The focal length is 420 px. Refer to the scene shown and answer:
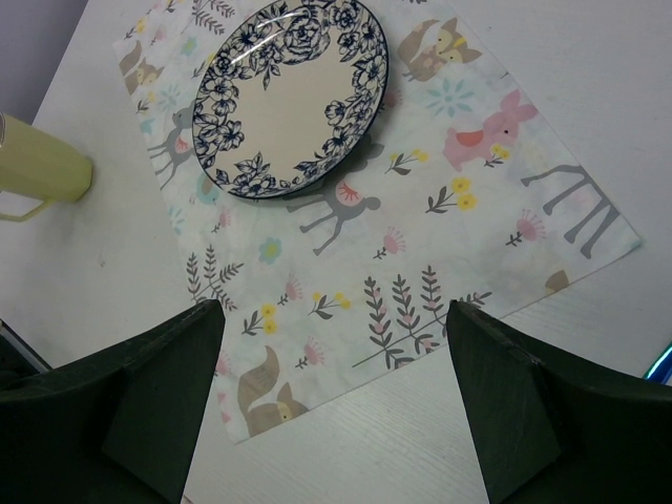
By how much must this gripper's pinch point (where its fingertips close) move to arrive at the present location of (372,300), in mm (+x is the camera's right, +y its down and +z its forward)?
(32, 20, 183)

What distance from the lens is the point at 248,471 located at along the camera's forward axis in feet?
1.139

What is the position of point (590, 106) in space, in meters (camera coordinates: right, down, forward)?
(0.185, -0.103, 0.293)

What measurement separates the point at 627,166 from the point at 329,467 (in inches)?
12.02

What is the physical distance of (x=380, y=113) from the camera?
0.364 m

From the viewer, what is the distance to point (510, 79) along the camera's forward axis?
0.322 metres

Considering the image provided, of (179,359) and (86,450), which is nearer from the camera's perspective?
(86,450)

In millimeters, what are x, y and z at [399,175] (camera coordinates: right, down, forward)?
(55, -62, 342)

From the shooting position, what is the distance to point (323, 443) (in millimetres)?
325

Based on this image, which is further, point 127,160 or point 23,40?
point 23,40

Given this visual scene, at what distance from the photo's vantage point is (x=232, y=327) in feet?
1.260

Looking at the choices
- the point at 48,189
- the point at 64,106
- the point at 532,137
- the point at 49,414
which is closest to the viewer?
the point at 49,414

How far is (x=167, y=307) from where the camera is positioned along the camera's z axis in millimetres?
425

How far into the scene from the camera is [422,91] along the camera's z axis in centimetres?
35.1

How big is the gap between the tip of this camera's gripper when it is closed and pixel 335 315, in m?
0.195

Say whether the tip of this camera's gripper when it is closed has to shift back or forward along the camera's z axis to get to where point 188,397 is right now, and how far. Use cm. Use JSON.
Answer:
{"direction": "back", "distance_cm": 3.4}

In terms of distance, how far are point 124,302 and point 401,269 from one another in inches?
12.37

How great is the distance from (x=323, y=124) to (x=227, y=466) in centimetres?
31.6

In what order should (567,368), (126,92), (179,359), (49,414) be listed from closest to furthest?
1. (49,414)
2. (567,368)
3. (179,359)
4. (126,92)

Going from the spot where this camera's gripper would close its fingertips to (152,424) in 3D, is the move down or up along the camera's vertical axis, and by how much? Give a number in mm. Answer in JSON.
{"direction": "down", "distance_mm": 19}

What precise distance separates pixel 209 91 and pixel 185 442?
406mm

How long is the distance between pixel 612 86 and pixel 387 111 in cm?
16.6

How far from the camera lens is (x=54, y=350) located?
0.488 meters

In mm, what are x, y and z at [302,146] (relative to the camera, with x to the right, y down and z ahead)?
(-28, -97, 386)

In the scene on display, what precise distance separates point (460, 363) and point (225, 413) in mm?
294

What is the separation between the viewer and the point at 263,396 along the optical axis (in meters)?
0.355

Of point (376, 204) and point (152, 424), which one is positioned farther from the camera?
point (376, 204)
